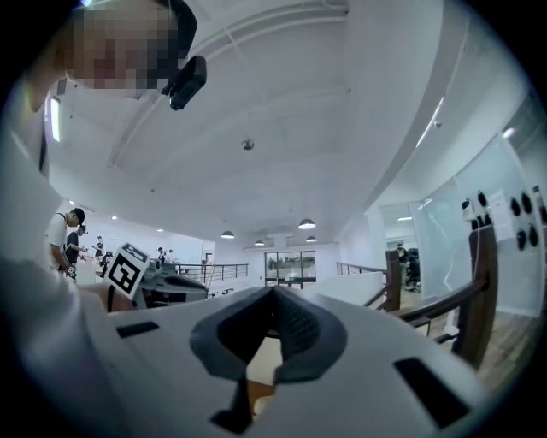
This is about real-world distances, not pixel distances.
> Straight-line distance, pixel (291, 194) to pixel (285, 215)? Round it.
approximately 5 ft
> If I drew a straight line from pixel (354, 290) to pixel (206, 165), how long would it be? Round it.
approximately 14 ft
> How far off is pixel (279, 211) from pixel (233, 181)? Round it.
approximately 8 ft
